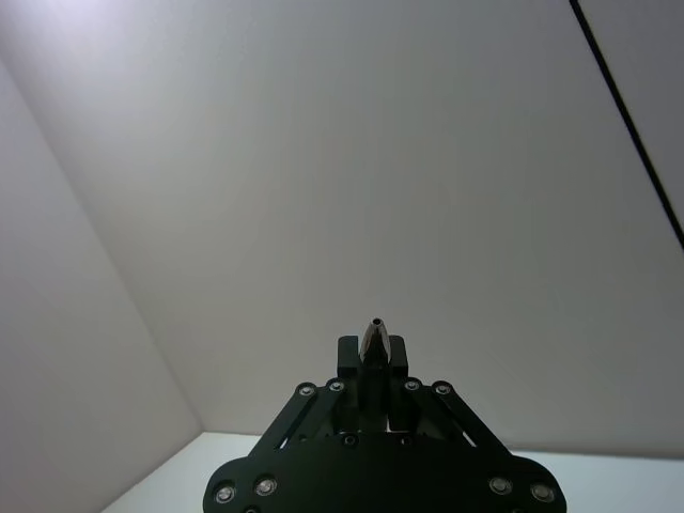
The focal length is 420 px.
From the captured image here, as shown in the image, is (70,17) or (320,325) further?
(70,17)

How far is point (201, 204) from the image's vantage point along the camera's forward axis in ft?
2.031

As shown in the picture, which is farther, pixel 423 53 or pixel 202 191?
pixel 202 191

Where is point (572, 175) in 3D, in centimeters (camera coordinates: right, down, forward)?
(16.9, -6.0, 30.8)

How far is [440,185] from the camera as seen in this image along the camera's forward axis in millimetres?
375

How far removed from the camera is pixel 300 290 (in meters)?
0.550

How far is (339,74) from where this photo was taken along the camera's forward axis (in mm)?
396

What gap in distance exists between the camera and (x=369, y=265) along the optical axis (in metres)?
0.462

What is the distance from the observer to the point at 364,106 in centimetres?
39.3

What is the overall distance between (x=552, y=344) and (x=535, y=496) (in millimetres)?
299

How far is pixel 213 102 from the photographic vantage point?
0.520 m

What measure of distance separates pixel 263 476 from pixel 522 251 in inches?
11.88

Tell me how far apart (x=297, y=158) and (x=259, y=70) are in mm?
103

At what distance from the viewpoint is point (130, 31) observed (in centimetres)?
57.1

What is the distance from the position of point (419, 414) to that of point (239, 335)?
1.919 ft

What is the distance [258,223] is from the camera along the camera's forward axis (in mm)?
554

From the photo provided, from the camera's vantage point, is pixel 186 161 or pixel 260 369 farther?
pixel 260 369

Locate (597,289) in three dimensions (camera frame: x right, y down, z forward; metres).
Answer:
(0.199, 0.026, 0.326)

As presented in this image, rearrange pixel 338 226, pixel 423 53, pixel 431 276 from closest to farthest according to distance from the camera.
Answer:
pixel 423 53, pixel 431 276, pixel 338 226

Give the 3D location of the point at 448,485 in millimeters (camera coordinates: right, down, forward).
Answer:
(26, 57, 104)

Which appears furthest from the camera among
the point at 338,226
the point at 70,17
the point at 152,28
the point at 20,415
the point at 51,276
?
the point at 51,276

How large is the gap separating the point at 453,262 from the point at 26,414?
79.4 centimetres

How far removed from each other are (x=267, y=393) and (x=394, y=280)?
0.376 meters
